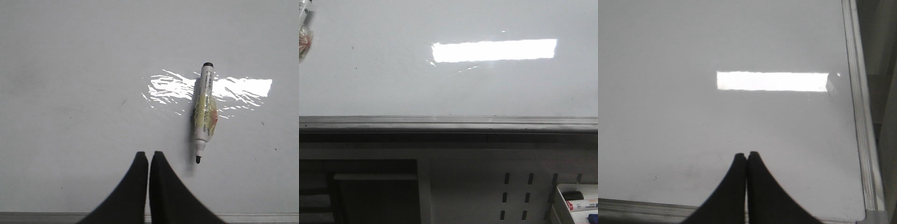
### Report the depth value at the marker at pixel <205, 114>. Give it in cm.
~27.3 centimetres

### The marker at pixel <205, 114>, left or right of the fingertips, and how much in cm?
right: 6.8 centimetres

